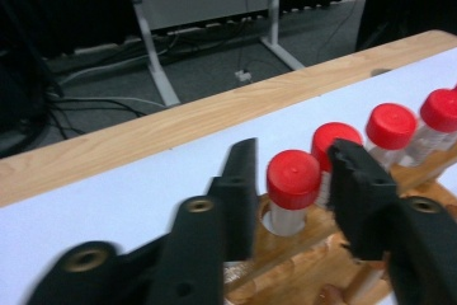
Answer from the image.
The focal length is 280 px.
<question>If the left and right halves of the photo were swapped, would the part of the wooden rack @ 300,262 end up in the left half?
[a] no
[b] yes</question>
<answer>b</answer>
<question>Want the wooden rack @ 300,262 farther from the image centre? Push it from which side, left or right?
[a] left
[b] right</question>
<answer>a</answer>
